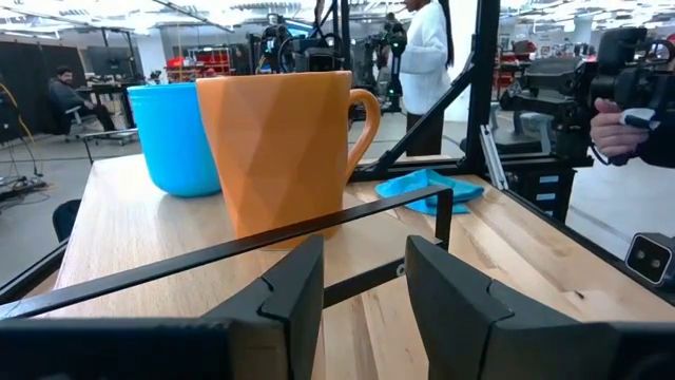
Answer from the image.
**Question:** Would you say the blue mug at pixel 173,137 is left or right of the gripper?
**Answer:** left

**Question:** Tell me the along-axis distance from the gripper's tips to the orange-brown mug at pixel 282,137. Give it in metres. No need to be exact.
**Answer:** 0.08

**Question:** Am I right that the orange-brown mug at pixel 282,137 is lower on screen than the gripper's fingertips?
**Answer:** nope

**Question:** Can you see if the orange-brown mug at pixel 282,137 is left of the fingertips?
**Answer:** yep

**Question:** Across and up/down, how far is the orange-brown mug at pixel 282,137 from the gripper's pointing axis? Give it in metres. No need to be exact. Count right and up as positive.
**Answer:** [-0.04, 0.02]

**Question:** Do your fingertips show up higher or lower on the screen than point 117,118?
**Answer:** lower

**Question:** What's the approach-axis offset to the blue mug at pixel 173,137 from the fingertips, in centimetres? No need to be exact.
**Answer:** 18

